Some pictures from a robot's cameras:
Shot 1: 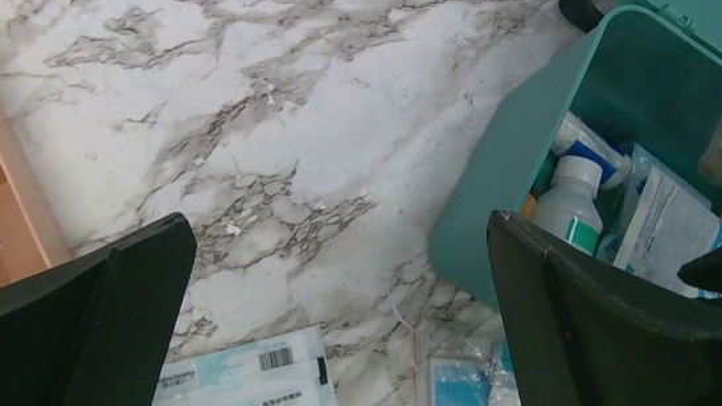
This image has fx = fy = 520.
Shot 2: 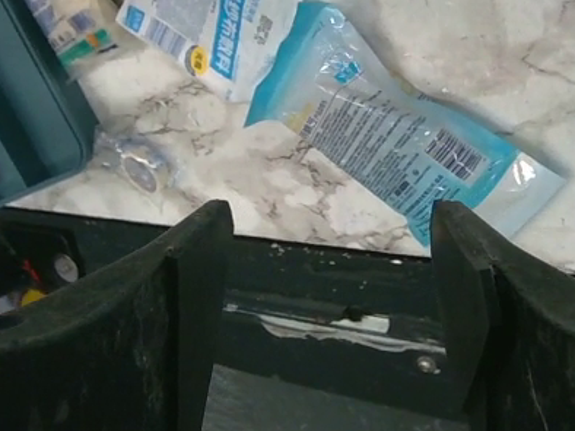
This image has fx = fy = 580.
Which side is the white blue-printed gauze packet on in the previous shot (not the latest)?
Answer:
left
